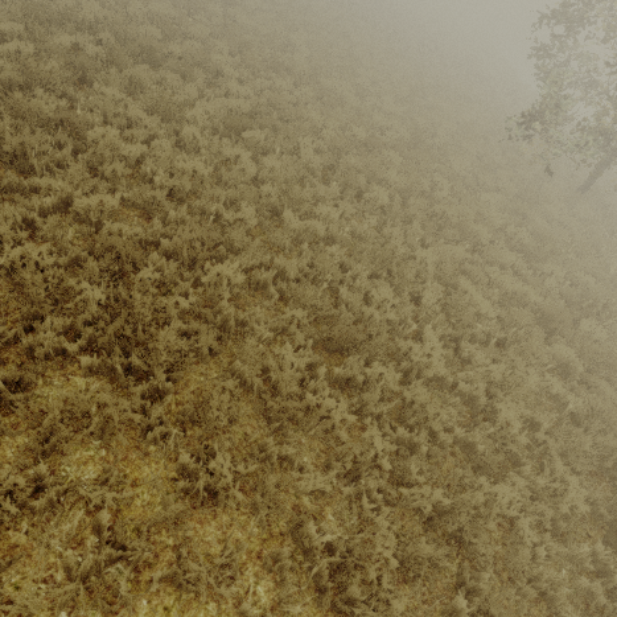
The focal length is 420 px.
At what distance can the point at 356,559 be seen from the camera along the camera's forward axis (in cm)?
448

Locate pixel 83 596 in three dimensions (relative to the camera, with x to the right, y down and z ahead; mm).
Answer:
(-1785, 2260, 3547)

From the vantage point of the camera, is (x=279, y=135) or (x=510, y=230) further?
(x=510, y=230)

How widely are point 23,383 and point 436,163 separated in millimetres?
11735

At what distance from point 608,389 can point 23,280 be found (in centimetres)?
933

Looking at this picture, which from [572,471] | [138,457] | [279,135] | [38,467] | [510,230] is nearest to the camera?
[38,467]

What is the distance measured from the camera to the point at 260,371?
5082 mm

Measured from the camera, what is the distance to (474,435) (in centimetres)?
604

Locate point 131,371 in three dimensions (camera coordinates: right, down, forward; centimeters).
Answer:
(-200, 69, 482)

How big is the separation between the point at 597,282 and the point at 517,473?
805 cm

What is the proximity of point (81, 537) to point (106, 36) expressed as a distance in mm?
10348

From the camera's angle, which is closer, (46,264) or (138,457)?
(138,457)

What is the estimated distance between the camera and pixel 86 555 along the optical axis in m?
3.71

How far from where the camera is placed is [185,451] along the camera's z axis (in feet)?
14.4

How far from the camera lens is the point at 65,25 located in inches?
363

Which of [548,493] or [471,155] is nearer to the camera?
[548,493]

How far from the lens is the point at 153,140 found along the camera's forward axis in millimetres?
7865

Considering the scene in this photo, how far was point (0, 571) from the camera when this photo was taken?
11.1 ft

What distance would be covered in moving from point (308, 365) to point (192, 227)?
2615 millimetres

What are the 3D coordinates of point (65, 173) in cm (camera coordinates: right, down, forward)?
(-364, -204, 612)

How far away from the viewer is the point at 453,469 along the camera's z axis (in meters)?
5.86

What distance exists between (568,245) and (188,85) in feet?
36.5

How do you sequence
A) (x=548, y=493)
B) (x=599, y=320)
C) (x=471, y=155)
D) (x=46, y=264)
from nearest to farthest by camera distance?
(x=46, y=264) → (x=548, y=493) → (x=599, y=320) → (x=471, y=155)
